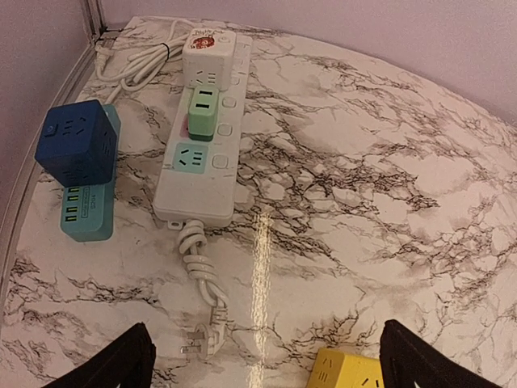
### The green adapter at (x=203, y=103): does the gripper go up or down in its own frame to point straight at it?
Up

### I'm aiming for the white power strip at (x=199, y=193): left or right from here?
Left

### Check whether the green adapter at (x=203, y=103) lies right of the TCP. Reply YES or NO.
NO

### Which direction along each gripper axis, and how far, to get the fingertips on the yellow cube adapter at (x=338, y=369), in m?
Right 0.061 m, down 0.123 m, forward 0.054 m

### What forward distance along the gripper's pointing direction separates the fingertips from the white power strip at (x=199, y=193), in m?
0.175 m

